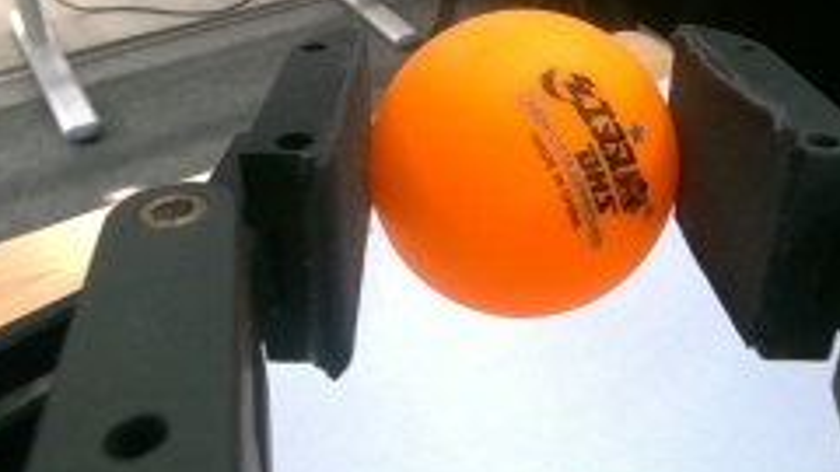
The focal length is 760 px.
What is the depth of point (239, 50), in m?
1.849
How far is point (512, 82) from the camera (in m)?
0.102
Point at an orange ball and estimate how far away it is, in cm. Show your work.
Position in the image: (519, 131)
Edge pixels: (455, 26), (591, 298)
Span in the image = sqrt((591 - 455)^2 + (298 - 26)^2) = 304 px
Physical span: about 4.3 cm
Depth = focal length * physical span / span in the image = 760 * 4.3 / 304 = 10.8 cm
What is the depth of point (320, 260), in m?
0.084
